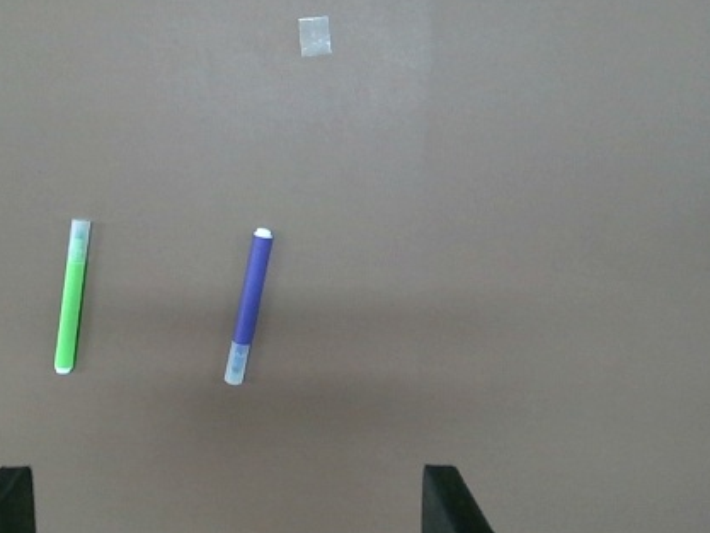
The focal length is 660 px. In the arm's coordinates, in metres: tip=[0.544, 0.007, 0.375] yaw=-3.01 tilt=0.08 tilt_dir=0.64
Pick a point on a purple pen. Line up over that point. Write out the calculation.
Purple pen: at (263, 237)
Where the gripper would land: (293, 247)
Gap right in the image ~ -0.024 m
Gap up in the image ~ 0.009 m
Image right, in the arm's axes = (cos(yaw), sin(yaw)) = (cos(-3.01), sin(-3.01)) = (-0.991, -0.131)
Image up, in the arm's axes = (-sin(yaw), cos(yaw)) = (0.131, -0.991)
Move = gap right * image right + gap up * image up = -0.024 * (-0.991, -0.131) + 0.009 * (0.131, -0.991) = (0.025, -0.006) m
Goal = tip + move = (0.544, 0.007) + (0.025, -0.006) = (0.569, 0.001) m
Distance to move = sqrt(0.025**2 + (-0.006)**2) = 0.026 m
Lined up already (within 0.02 m)? 0.026 >= 0.02, so no
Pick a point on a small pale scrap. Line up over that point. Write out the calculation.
Small pale scrap: at (312, 28)
Where the gripper would land: (293, 247)
Gap right in the image ~ 0.018 m
Gap up in the image ~ 0.175 m
Image right, in the arm's axes = (cos(yaw), sin(yaw)) = (cos(-3.01), sin(-3.01)) = (-0.991, -0.131)
Image up, in the arm's axes = (-sin(yaw), cos(yaw)) = (0.131, -0.991)
Move = gap right * image right + gap up * image up = 0.018 * (-0.991, -0.131) + 0.175 * (0.131, -0.991) = (0.005, -0.176) m
Goal = tip + move = (0.544, 0.007) + (0.005, -0.176) = (0.549, -0.169) m
Distance to move = sqrt(0.005**2 + (-0.176)**2) = 0.176 m
Lined up already (within 0.02 m)? 0.176 >= 0.02, so no
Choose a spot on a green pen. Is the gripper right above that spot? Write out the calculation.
Green pen: at (82, 229)
Where the gripper would land: (293, 247)
Gap right in the image ~ -0.175 m
Gap up in the image ~ 0.018 m
Image right, in the arm's axes = (cos(yaw), sin(yaw)) = (cos(-3.01), sin(-3.01)) = (-0.991, -0.131)
Image up, in the arm's axes = (-sin(yaw), cos(yaw)) = (0.131, -0.991)
Move = gap right * image right + gap up * image up = -0.175 * (-0.991, -0.131) + 0.018 * (0.131, -0.991) = (0.176, 0.005) m
Goal = tip + move = (0.544, 0.007) + (0.176, 0.005) = (0.720, 0.012) m
Distance to move = sqrt(0.176**2 + 0.005**2) = 0.176 m
Lined up (within 0.02 m)? 0.176 >= 0.02, so no
